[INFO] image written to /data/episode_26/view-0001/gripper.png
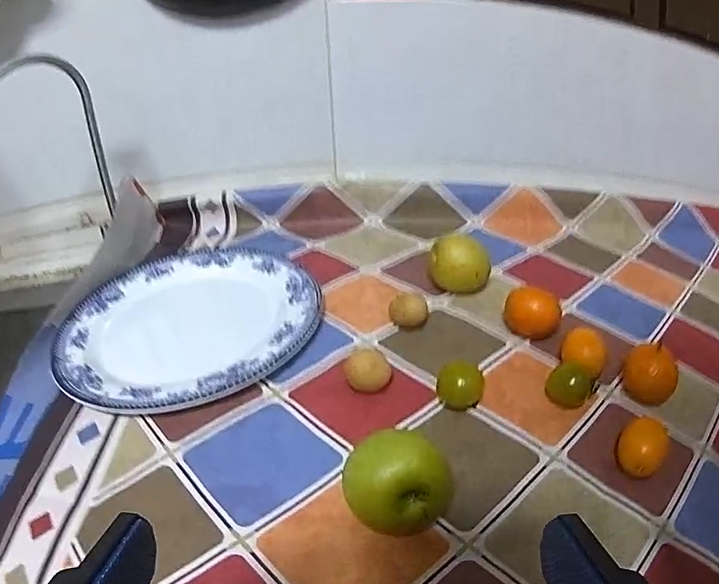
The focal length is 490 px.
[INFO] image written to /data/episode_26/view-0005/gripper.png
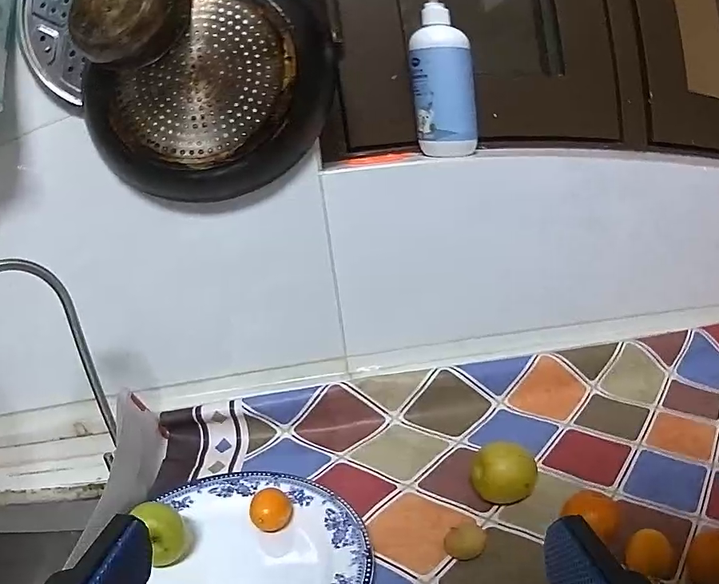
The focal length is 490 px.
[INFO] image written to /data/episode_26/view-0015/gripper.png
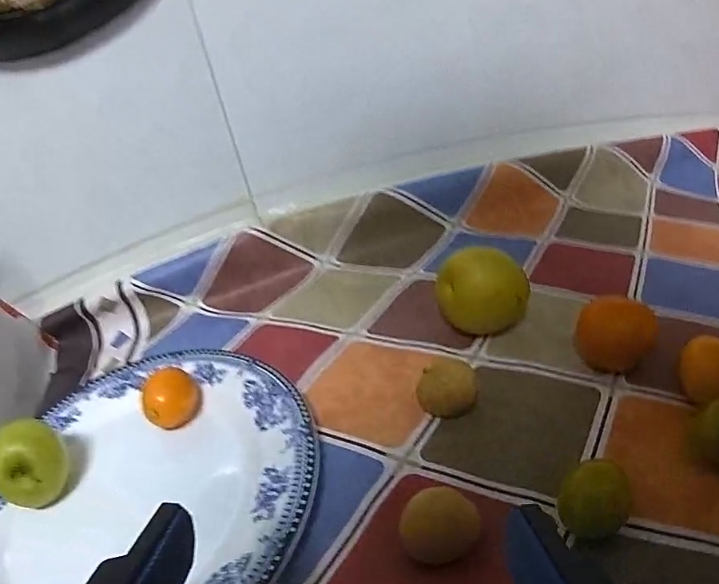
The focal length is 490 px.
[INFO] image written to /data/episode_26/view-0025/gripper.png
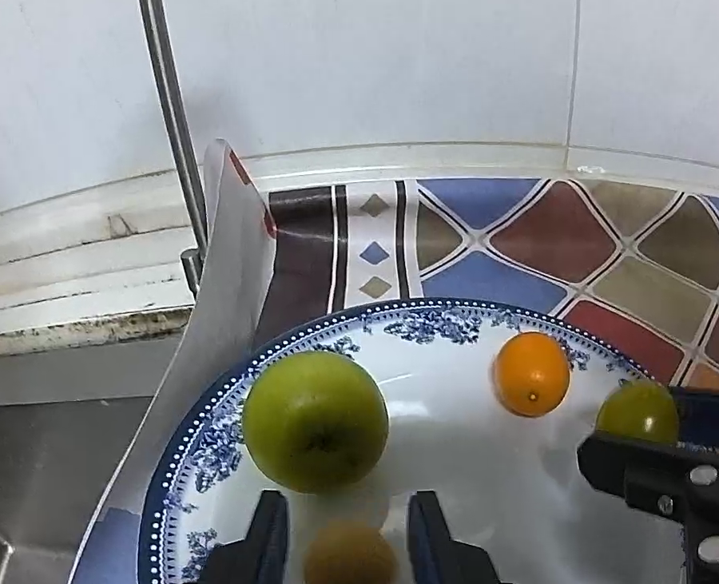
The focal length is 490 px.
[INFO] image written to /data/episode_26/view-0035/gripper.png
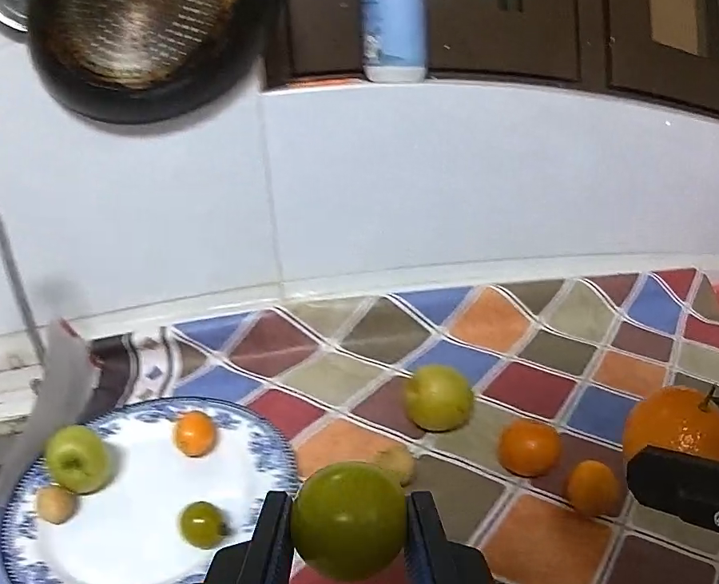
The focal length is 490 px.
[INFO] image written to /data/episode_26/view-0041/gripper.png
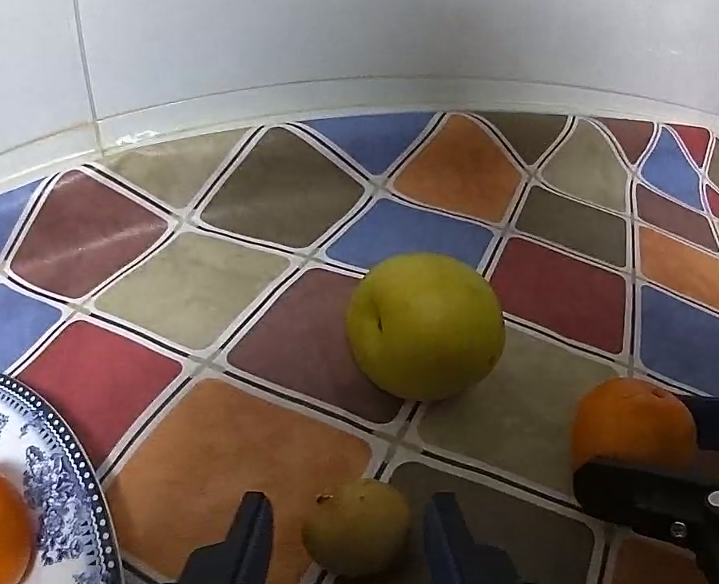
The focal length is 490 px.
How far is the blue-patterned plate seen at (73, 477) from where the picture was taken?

12.1 cm.

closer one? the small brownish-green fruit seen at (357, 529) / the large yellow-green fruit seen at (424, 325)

The small brownish-green fruit.

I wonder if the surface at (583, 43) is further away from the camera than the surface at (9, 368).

Yes.

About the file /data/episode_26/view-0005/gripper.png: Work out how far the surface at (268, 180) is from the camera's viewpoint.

43.5 cm.

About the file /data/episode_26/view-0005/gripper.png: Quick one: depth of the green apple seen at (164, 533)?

30.0 cm.

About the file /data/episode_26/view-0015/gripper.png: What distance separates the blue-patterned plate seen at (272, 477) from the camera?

19.7 cm.

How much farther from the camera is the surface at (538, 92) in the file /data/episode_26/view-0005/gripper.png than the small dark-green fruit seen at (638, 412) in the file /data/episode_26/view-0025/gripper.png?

38.9 cm.

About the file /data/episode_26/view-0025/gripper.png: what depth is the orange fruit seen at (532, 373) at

18.0 cm.

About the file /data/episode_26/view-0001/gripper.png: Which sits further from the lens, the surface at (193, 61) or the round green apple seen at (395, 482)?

The surface at (193, 61).

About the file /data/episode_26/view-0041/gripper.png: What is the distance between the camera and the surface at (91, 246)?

23.0 cm.

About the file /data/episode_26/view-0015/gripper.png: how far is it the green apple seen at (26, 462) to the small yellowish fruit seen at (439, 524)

20.6 cm.

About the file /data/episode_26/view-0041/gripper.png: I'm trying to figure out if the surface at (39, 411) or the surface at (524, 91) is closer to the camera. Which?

The surface at (39, 411).

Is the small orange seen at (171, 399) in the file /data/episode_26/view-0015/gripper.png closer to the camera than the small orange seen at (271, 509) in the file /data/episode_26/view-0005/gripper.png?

Yes.

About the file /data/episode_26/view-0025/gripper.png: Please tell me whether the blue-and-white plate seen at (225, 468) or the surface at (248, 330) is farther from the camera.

The surface at (248, 330).

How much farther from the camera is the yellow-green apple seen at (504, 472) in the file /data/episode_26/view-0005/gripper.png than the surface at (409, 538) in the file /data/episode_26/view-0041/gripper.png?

20.2 cm.

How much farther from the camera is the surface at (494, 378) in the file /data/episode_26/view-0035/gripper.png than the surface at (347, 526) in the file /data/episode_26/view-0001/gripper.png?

19.8 cm.

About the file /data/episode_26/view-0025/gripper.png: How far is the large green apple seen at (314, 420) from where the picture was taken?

14.8 cm.

